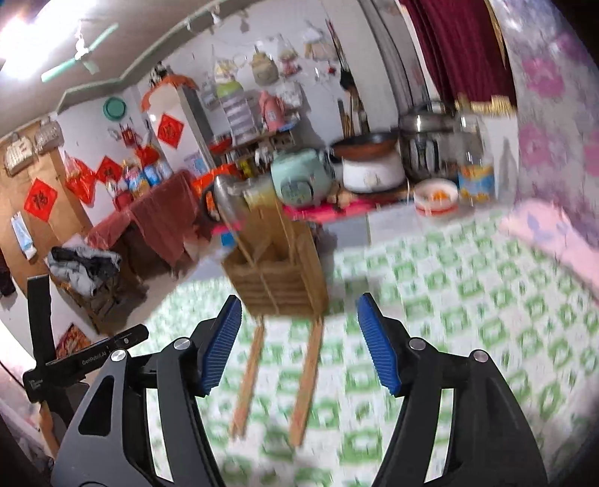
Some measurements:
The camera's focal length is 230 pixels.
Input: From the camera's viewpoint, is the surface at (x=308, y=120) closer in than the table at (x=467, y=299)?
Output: no
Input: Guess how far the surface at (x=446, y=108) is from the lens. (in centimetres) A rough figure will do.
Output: Depth: 57 centimetres.
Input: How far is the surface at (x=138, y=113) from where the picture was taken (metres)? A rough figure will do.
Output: 2.09 metres.
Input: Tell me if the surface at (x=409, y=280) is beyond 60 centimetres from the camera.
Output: no
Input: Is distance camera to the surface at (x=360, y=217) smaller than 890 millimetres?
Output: yes
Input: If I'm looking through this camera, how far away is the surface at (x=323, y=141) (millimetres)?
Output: Estimated at 2141 millimetres.
